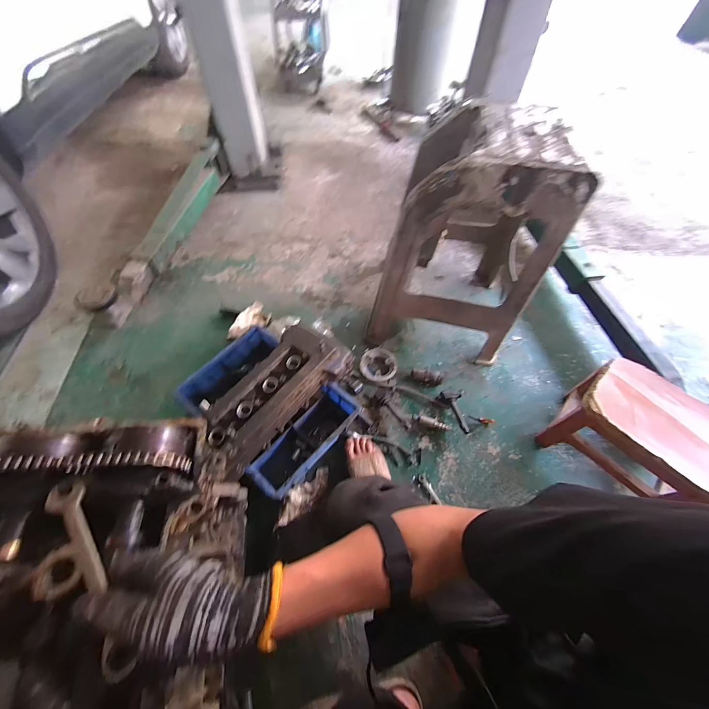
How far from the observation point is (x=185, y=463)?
1.106ft

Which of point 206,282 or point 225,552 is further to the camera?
point 206,282

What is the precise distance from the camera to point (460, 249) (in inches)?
53.06

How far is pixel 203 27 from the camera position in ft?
3.87

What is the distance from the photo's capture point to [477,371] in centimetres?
103.1

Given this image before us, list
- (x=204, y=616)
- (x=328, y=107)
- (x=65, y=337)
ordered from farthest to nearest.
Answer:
(x=328, y=107), (x=65, y=337), (x=204, y=616)

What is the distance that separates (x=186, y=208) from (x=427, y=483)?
4.811ft

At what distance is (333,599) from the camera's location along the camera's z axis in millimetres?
259

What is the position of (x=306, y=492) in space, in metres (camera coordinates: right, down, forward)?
(-0.125, 0.361, 0.792)

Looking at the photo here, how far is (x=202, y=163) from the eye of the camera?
4.792 feet

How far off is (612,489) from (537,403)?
0.30 metres

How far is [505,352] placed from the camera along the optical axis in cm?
105.7

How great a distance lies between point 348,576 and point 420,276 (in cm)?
110.4

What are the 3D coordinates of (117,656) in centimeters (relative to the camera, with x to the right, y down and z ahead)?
(-17.6, 22.4, 22.4)

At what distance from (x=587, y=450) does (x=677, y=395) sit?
0.24 m

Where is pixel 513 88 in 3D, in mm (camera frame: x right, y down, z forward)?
(656, -1097, 1248)

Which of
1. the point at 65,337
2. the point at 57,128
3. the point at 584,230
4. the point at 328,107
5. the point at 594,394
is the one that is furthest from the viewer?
the point at 328,107

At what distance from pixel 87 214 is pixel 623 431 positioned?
221.3 centimetres

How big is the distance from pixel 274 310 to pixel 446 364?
2.155ft

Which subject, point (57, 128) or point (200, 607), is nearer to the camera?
point (200, 607)

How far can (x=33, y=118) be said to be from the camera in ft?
3.73

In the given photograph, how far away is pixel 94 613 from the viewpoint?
22.4 centimetres

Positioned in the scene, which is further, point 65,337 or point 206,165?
point 206,165
